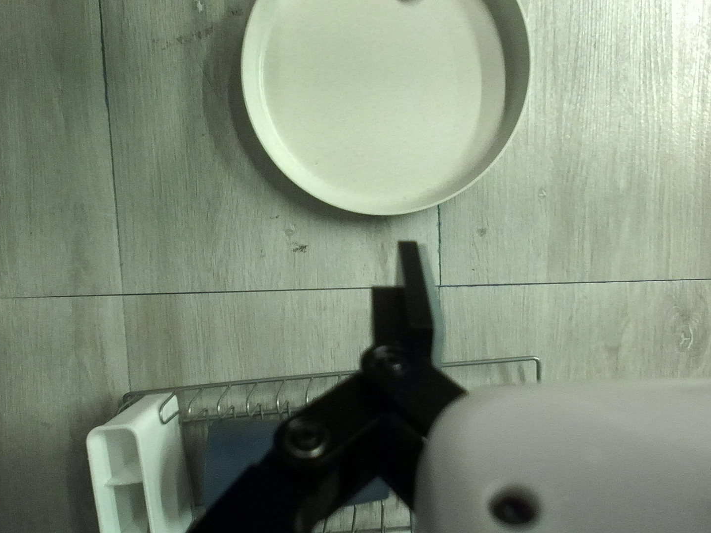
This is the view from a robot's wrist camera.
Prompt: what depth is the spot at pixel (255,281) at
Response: Approximately 51 centimeters

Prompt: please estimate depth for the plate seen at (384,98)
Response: Approximately 48 centimeters

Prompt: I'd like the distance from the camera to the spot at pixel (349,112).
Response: Approximately 48 centimeters

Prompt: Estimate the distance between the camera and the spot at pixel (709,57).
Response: Approximately 46 centimeters

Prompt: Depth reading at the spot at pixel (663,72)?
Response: Approximately 47 centimeters

